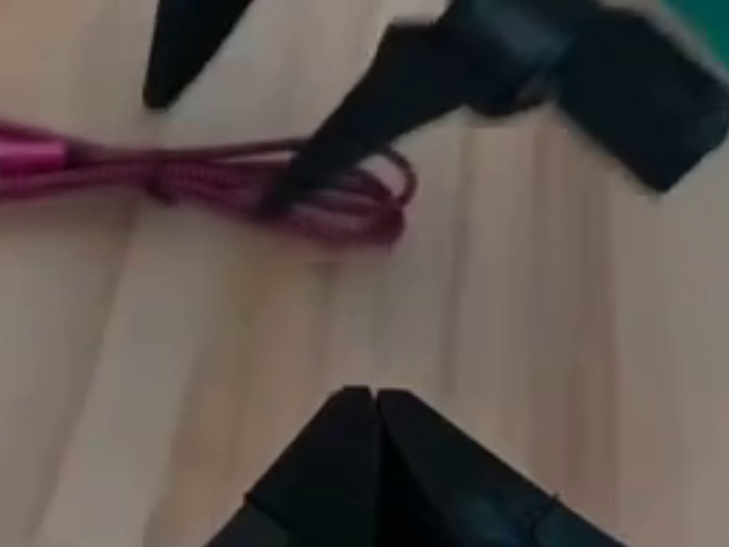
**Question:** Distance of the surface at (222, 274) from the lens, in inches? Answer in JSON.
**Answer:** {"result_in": 9.7}

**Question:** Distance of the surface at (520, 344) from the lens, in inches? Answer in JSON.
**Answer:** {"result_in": 10.3}

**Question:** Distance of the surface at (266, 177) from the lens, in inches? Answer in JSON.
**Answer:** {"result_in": 10.1}

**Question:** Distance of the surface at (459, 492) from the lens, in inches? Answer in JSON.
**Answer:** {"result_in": 3.0}

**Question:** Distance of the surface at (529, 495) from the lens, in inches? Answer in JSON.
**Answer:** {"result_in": 3.0}

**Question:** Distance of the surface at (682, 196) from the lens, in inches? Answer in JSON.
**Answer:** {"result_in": 12.5}

